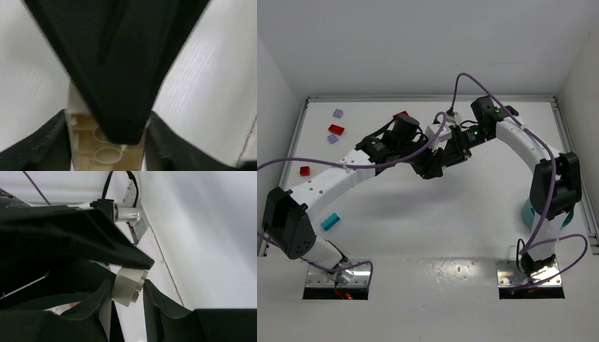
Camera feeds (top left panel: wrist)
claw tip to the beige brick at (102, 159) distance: 2 cm
